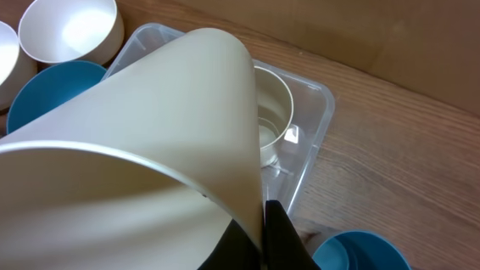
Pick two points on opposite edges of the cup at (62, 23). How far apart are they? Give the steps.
True span ≈ 17.5 cm
Endpoints: (19, 23), (122, 23)
Span in pixels = 122 − 19 = 103 px
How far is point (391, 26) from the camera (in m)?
0.359
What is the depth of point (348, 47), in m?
0.435
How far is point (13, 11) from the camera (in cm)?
56.9
